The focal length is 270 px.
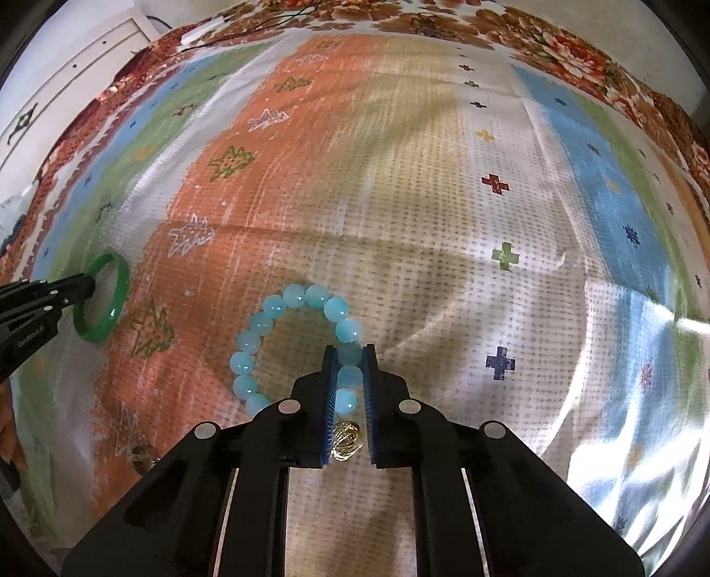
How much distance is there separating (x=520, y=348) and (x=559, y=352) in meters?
0.03

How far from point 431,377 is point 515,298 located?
0.06 m

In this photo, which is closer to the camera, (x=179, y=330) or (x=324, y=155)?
(x=179, y=330)

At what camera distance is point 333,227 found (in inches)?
5.72

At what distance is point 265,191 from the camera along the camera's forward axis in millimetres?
161

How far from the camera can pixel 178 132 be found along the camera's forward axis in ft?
0.69

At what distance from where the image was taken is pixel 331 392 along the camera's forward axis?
0.08 m

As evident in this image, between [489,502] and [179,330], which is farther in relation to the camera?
[179,330]

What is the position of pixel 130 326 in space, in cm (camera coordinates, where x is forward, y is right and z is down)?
(13.1, -14.4, 2.3)

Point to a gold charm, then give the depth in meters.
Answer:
(346, 440), 0.106 meters

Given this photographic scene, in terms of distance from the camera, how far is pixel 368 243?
14.0 centimetres

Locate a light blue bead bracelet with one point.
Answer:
(266, 320)

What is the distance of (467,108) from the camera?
0.19 meters

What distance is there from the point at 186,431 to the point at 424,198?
0.18 metres

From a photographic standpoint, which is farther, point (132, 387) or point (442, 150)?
point (442, 150)

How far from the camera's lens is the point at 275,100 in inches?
8.33

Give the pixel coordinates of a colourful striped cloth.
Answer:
[443,178]

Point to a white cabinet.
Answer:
[66, 76]

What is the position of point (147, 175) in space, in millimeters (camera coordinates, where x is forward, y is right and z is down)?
(185, -195, -109)

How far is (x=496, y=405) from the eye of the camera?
0.10 meters

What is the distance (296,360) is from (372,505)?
77 mm
